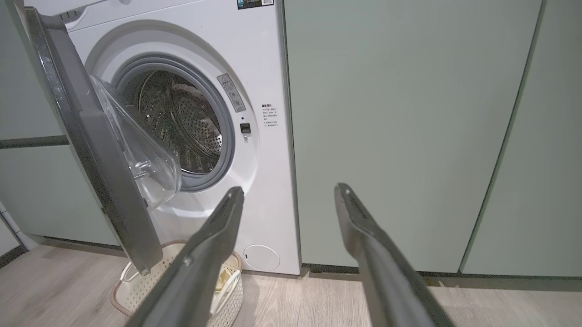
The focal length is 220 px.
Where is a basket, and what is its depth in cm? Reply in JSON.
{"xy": [132, 289], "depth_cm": 56.0}
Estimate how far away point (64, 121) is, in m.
0.22
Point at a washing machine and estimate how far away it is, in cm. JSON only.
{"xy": [183, 57], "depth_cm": 45.5}
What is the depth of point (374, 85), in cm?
40.8
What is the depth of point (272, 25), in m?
0.39
